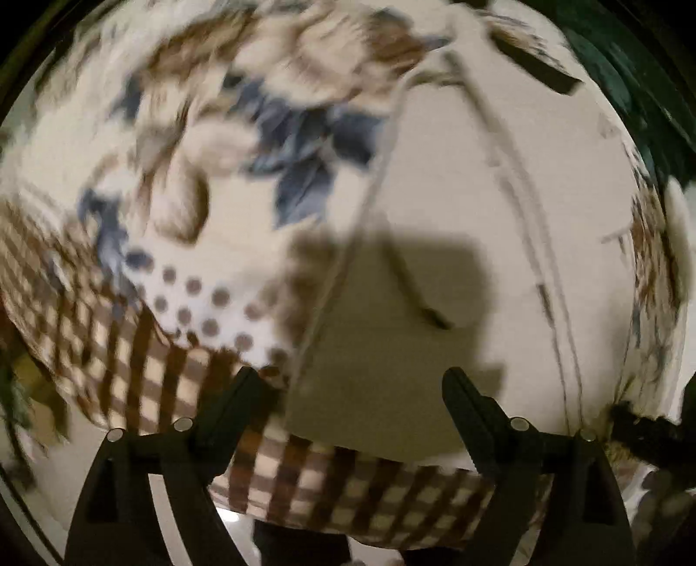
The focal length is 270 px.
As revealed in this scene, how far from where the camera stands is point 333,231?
15.0 cm

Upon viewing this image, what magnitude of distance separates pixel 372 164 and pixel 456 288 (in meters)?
0.091

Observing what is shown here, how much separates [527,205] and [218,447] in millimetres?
226

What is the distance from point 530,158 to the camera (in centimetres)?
15.8

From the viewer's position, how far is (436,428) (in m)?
0.146

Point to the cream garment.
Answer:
(435, 261)

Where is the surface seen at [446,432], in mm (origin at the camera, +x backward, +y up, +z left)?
(-146, -87, -61)

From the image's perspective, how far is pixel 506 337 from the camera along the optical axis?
15.3cm

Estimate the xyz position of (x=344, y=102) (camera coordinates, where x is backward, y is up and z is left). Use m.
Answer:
(-0.149, 0.131, 0.004)

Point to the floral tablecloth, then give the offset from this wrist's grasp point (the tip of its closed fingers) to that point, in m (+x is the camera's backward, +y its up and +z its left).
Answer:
(209, 144), offset (-0.009, 0.135, 0.093)

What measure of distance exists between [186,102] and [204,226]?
0.114 m

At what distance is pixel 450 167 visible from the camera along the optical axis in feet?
0.504

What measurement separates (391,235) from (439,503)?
193mm

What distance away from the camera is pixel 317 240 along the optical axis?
149 mm

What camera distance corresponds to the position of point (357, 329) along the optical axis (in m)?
0.148

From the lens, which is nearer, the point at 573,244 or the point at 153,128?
the point at 153,128

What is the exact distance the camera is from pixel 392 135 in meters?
0.152
